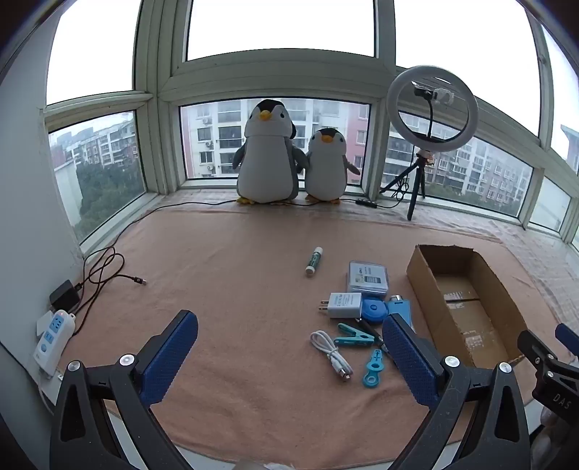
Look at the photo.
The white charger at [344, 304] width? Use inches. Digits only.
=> 1.5
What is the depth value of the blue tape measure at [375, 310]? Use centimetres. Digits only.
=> 30.8
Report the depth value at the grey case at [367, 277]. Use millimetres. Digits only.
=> 353
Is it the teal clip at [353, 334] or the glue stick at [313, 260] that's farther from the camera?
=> glue stick
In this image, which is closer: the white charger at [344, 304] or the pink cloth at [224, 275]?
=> white charger
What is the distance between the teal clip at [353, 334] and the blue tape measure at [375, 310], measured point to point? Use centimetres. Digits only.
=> 5.4
